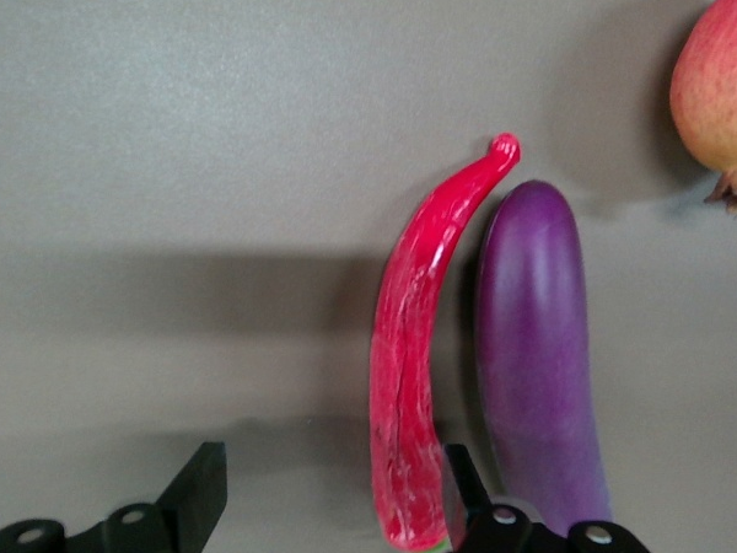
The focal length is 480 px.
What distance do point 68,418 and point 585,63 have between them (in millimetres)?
222

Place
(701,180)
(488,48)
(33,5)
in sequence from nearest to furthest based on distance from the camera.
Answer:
(33,5) < (488,48) < (701,180)

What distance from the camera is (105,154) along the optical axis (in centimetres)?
14.7

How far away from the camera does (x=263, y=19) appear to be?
0.493ft

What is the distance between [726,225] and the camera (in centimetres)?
20.3

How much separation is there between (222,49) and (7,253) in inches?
3.66

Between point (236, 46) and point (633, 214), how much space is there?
0.161 metres

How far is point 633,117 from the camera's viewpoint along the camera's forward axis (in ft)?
0.602

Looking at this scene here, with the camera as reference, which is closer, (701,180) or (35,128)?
(35,128)

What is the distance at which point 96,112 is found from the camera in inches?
5.71

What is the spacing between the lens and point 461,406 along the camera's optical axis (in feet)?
0.629

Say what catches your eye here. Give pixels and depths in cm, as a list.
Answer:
- chili (418, 353): 16.3 cm
- red fruit (715, 87): 15.4 cm
- eggplant (537, 353): 15.8 cm

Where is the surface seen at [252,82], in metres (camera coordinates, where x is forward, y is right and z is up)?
(0.153, -0.037, 0.062)

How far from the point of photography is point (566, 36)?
172 mm

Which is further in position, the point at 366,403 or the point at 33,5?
the point at 366,403

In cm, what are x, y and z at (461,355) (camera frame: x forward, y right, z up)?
(18.7, 3.6, -3.1)

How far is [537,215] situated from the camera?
15.5cm
